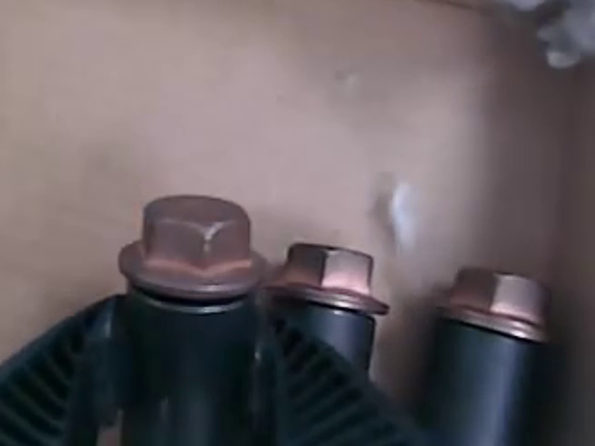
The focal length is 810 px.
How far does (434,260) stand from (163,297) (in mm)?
64

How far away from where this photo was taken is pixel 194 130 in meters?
0.162

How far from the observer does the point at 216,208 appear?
0.398ft

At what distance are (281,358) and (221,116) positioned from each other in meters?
0.063

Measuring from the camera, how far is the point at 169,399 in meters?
0.120

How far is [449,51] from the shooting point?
0.550ft

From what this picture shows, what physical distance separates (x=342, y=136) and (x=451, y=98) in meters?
0.023

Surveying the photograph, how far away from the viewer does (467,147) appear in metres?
0.165

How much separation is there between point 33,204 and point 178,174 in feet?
0.097

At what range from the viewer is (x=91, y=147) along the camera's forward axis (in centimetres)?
16.0

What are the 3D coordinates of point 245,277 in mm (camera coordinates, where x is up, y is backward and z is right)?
(-8, -119, -8)

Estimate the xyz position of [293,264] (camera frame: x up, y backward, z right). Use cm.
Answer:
(-0.7, -14.6, -0.1)

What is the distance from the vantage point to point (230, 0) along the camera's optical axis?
16.6 centimetres

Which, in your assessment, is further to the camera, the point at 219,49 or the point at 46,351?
the point at 219,49

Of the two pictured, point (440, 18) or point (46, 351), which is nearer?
point (46, 351)

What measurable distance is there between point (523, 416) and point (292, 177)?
6.0 cm

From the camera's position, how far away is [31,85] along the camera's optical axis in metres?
0.161

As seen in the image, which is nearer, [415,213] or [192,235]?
[192,235]

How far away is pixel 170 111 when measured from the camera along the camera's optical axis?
162 millimetres

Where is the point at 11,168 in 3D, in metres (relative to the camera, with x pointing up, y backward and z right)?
(0.011, -0.158, -0.057)
